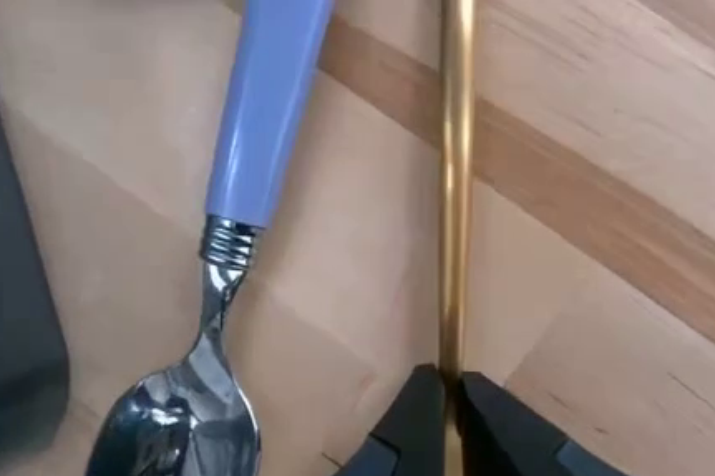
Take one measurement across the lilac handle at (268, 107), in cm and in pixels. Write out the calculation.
Actual span ~ 1.3 cm
Opposite edges: (227, 99), (300, 114)
Span in the image = sqrt((300 - 227)**2 + (114 - 99)**2) = 75 px
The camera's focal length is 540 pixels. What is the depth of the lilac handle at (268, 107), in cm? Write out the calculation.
Depth = focal length * actual span / span in the image = 540 * 1.3 / 75 = 9.4 cm
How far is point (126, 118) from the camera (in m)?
0.111
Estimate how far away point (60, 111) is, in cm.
11.2
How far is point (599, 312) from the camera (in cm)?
10.5
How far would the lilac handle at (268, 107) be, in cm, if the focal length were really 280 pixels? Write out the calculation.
Depth = focal length * actual span / span in the image = 280 * 1.3 / 75 = 4.9 cm
